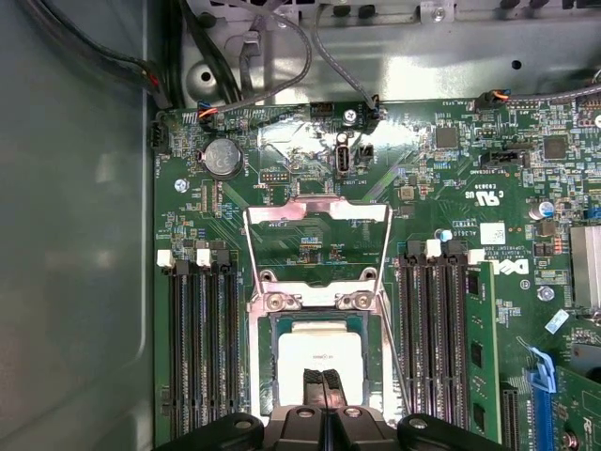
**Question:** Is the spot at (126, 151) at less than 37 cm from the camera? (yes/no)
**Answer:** Yes.

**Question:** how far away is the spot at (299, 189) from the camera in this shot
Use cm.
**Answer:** 20.4

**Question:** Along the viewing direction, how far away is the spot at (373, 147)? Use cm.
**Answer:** 19.9

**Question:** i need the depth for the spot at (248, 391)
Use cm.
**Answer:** 19.8

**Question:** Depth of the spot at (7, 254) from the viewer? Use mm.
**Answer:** 111

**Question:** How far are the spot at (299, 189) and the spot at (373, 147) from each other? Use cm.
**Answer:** 4.6

